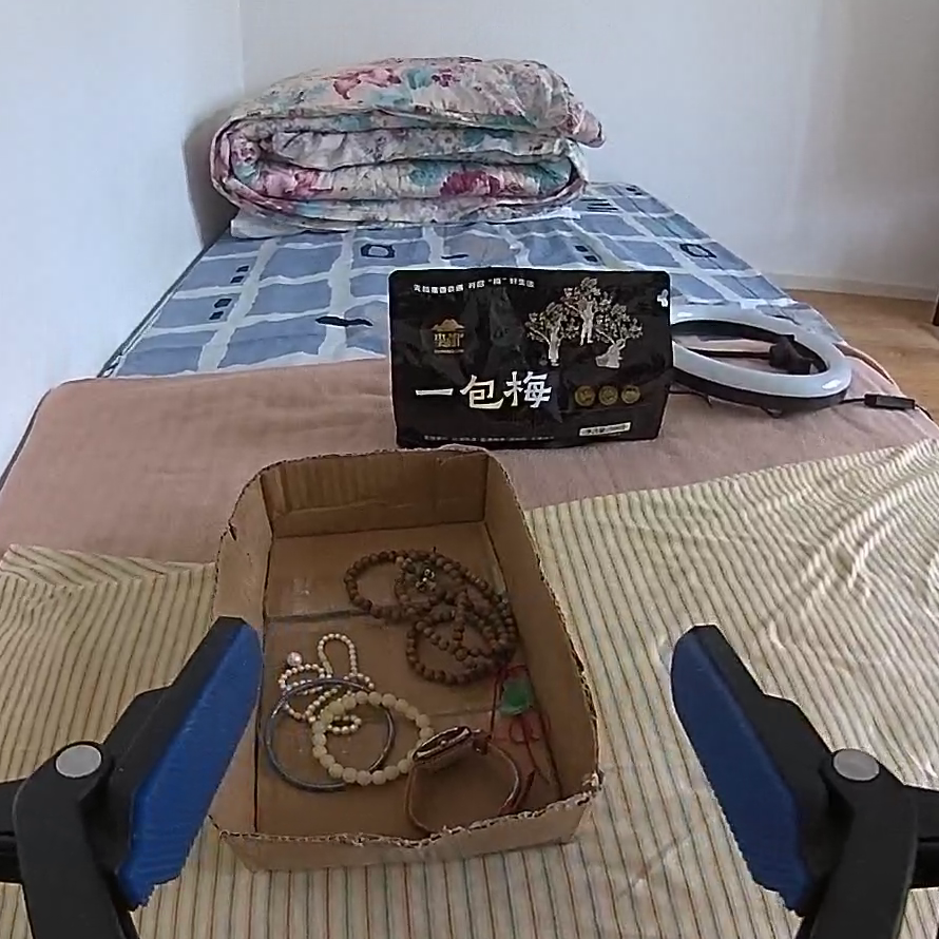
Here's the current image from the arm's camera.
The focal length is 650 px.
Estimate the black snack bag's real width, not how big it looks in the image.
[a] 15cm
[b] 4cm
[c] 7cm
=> a
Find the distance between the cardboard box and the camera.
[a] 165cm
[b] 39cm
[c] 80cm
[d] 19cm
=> b
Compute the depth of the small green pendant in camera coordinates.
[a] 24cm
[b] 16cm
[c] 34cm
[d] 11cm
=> c
